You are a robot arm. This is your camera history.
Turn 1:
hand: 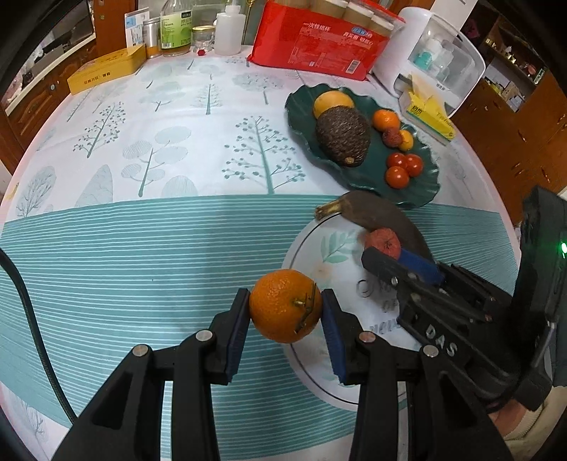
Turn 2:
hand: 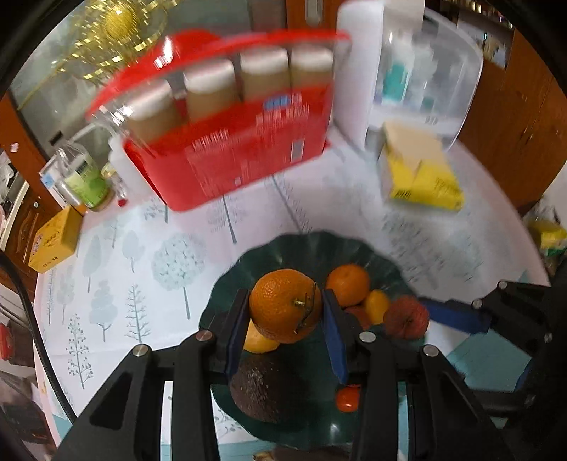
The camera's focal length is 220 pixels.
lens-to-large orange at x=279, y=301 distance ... 9.8 cm
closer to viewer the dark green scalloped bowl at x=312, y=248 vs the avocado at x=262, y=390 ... The avocado
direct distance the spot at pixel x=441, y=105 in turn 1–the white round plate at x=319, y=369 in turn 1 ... 58.1 cm
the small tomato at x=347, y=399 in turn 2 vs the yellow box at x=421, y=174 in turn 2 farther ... The yellow box
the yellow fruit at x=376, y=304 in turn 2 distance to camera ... 20.1 cm
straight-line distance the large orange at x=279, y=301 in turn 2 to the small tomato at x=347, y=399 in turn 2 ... 15.2 cm
